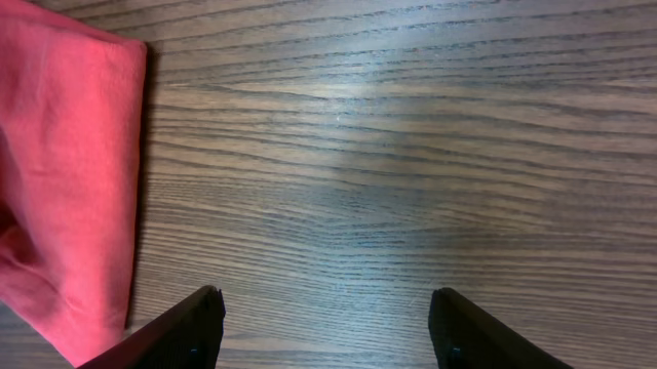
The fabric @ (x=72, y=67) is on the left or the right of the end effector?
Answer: left
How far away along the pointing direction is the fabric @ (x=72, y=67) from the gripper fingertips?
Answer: 105mm
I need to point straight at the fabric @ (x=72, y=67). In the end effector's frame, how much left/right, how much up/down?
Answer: left 130mm, up 55mm
